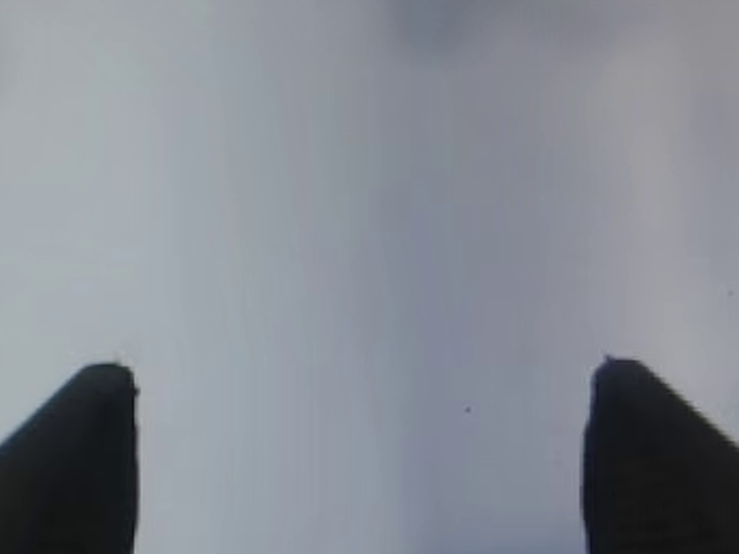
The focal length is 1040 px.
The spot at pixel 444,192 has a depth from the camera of 297 millimeters.
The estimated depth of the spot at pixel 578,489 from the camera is 315 millimeters.
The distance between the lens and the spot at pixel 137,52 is 278 millimeters.
